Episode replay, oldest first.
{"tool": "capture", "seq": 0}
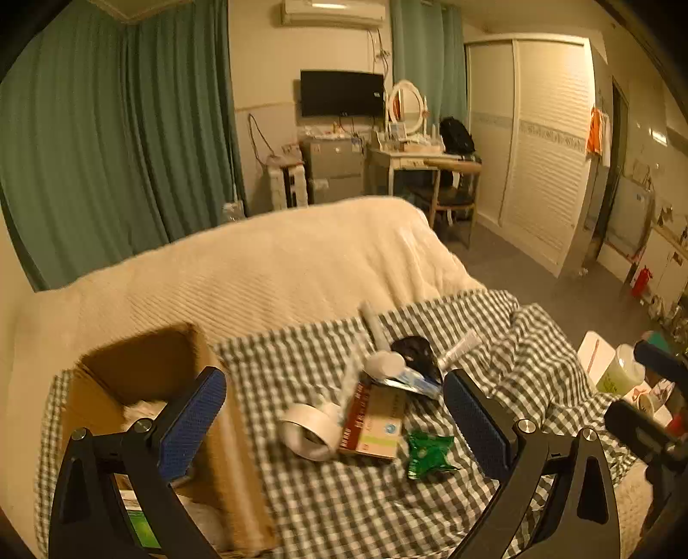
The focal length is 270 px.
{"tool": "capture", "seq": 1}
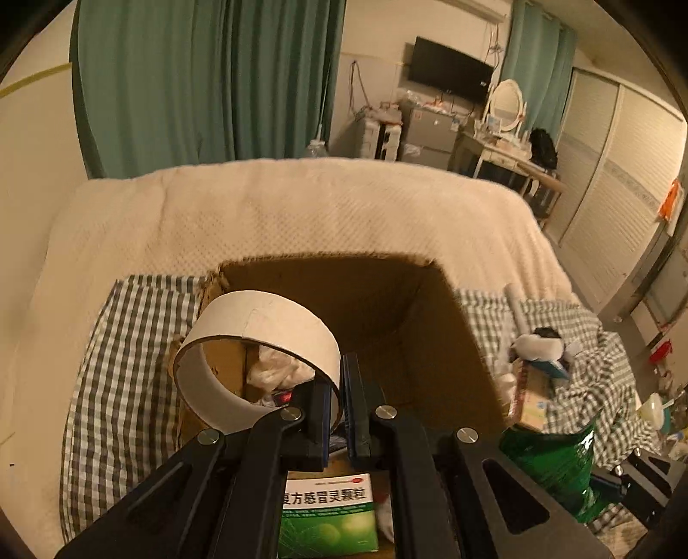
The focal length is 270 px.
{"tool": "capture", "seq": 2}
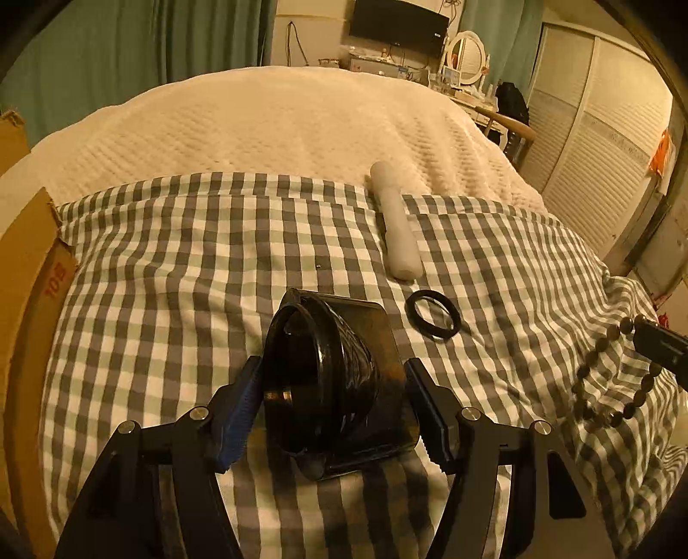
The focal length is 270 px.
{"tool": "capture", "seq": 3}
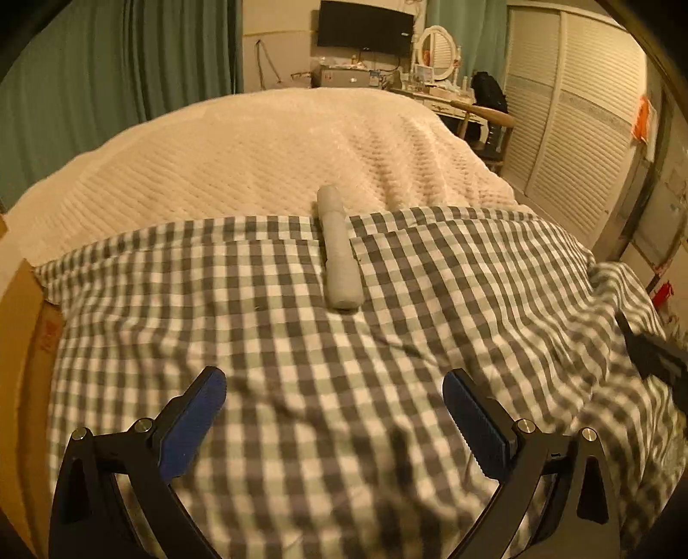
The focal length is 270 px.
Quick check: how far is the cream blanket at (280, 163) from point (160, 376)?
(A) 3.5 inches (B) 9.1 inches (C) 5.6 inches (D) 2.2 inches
B
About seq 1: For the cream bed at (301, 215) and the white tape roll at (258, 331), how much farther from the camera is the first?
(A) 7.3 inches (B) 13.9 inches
B
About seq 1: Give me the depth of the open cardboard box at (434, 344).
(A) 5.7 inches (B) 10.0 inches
B
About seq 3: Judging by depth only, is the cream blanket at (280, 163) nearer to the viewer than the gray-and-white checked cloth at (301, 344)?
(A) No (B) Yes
A
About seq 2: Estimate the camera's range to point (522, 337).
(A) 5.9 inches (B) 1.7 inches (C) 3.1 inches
A
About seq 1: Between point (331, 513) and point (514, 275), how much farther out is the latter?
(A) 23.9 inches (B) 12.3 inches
B
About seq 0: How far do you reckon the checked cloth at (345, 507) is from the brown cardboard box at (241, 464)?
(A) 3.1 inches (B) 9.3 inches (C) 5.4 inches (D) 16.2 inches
C
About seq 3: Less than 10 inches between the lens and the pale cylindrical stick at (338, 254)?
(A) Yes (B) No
A
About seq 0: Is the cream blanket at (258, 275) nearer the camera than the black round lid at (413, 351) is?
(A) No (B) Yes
A
